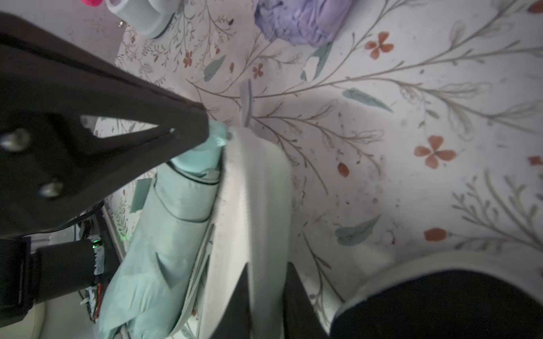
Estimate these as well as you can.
[request] Identify whichever of point [437, 46] and point [47, 189] lies farther from the camera. Tell me briefly.
[reply] I think point [437, 46].
[request] How far back from the lens is point [177, 281]? Tell me briefly.
[reply] 0.145 m or so.
[request] What's the z-distance of point [124, 25] from the camera? Tell me briefly.
[reply] Estimated at 0.345 m.
[request] Is point [419, 210] more in the foreground than point [316, 246]?
[reply] yes
[request] i need the depth for point [322, 179]
Tell me briefly.
[reply] Depth: 0.120 m.
